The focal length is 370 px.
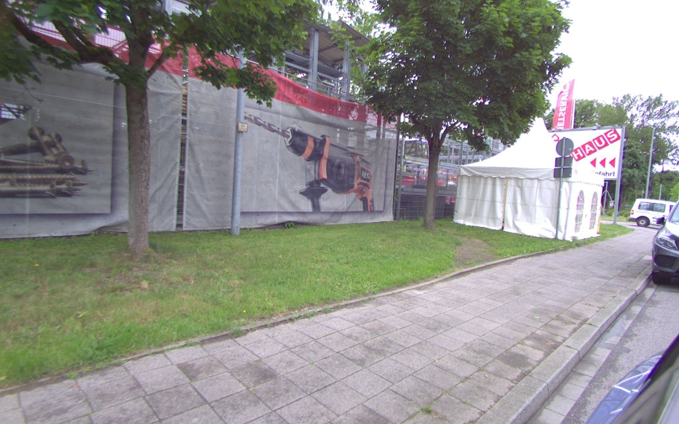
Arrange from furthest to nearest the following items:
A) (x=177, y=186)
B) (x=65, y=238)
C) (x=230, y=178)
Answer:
1. (x=230, y=178)
2. (x=177, y=186)
3. (x=65, y=238)

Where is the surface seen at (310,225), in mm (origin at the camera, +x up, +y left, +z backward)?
(-374, 852, -10638)

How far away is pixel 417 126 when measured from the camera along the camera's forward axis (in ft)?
37.5

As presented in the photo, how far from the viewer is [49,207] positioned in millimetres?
6491

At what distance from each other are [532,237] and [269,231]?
8263mm

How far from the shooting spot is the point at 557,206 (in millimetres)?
12666

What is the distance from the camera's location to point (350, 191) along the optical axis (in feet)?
39.7

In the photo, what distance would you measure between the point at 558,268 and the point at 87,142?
9622 mm

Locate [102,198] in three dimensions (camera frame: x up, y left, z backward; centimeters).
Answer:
(24, 462, -708)

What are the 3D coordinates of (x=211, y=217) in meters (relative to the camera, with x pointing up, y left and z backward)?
(-0.12, 3.04, -8.70)

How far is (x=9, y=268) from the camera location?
172 inches

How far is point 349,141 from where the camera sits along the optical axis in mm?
11848

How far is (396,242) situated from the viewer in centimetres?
886

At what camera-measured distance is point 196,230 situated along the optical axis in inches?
334

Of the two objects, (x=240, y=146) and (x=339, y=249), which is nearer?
(x=339, y=249)

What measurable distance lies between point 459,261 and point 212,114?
20.6ft

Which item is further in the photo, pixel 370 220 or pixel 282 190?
pixel 370 220

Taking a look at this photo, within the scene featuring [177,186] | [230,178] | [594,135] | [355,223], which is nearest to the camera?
[177,186]

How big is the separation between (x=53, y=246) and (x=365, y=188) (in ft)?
29.0

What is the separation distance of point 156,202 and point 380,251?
15.9 ft

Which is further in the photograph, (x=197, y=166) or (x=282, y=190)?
(x=282, y=190)

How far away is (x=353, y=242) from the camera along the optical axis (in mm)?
8534

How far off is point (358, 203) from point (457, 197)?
4993 mm
